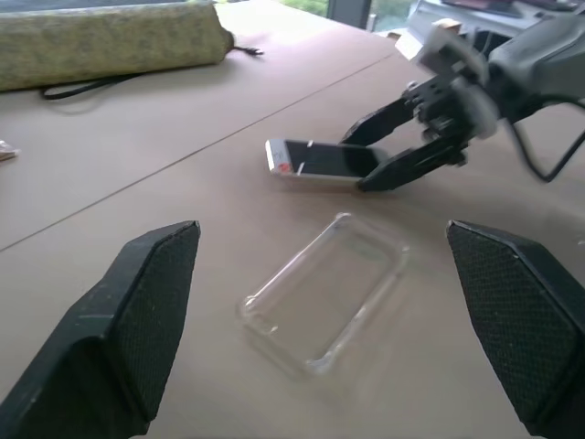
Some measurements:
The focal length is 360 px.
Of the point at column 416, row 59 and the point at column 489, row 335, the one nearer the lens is the point at column 489, row 335.
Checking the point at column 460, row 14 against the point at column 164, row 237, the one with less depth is the point at column 164, row 237.
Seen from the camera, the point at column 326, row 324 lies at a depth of 21.2 centimeters.
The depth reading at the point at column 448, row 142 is 27.4 centimeters.
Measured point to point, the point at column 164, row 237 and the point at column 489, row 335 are 7.7 centimeters apart.
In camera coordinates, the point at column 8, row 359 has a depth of 17.3 centimeters.
